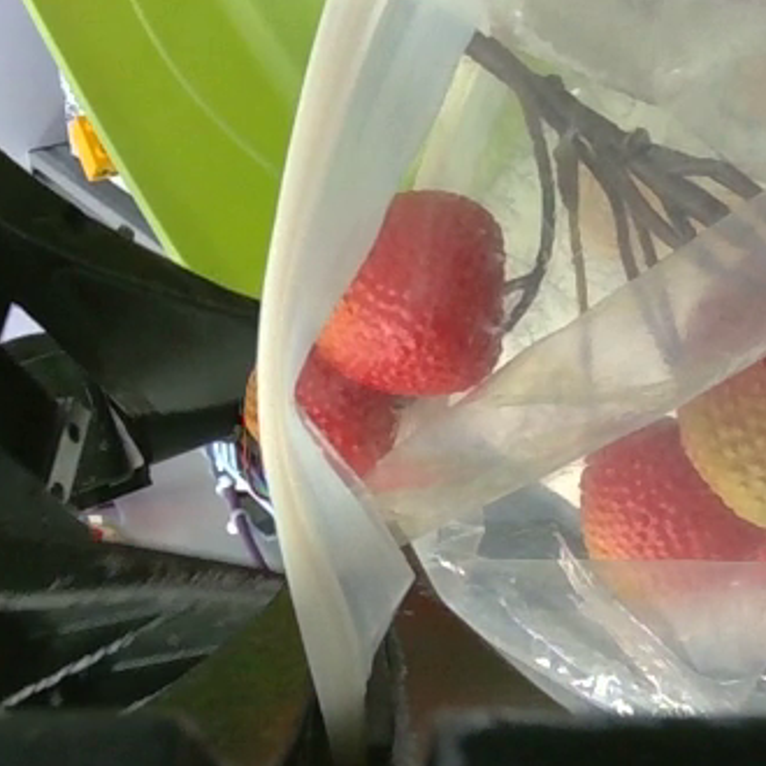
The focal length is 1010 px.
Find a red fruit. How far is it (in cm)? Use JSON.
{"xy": [409, 337], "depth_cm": 18.5}
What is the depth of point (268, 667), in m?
0.09
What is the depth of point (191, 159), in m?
0.39
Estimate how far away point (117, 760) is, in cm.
3.3
